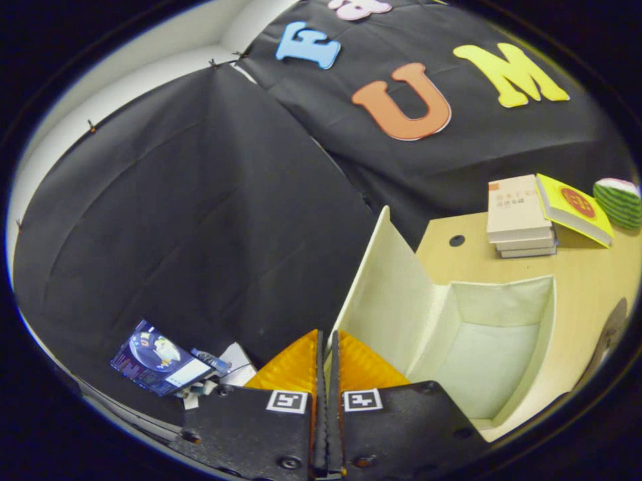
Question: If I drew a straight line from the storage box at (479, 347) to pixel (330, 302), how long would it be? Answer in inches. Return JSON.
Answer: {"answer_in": 30}

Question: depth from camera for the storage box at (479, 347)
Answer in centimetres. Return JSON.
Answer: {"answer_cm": 31}

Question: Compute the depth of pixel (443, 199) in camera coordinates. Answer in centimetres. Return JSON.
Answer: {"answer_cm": 80}

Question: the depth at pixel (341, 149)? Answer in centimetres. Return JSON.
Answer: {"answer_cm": 95}

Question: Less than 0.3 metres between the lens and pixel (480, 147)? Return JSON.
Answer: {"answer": false}

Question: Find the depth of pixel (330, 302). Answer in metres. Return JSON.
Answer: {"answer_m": 1.02}

